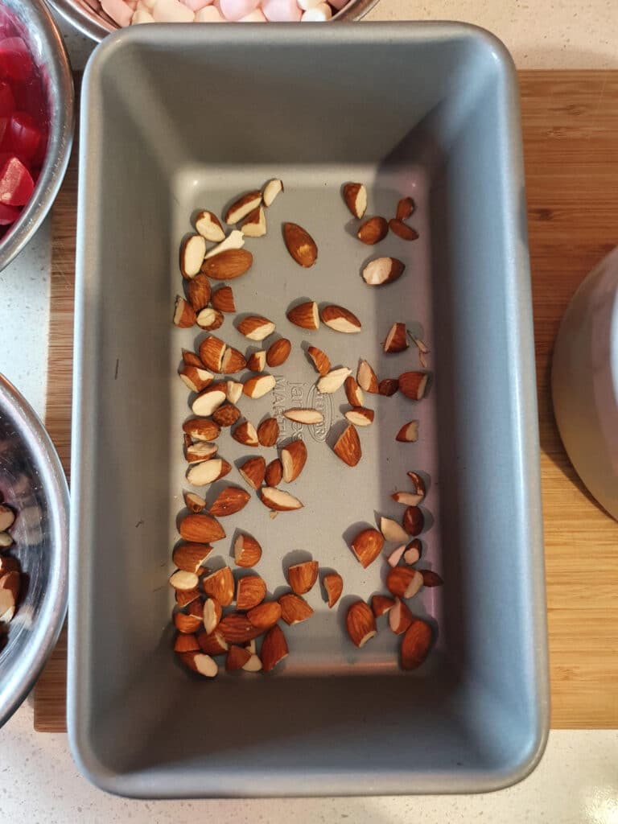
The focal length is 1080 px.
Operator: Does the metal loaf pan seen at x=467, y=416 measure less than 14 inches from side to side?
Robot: yes
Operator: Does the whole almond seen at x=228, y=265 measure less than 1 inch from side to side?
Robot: yes
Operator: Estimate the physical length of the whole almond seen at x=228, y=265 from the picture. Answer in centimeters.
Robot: 1.9 centimeters
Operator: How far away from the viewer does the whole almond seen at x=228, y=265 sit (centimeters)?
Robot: 40.4 centimeters
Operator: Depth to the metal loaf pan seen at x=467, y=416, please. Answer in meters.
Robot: 0.384 meters
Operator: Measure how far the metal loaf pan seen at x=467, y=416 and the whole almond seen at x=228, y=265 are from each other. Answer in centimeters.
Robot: 10.5 centimeters
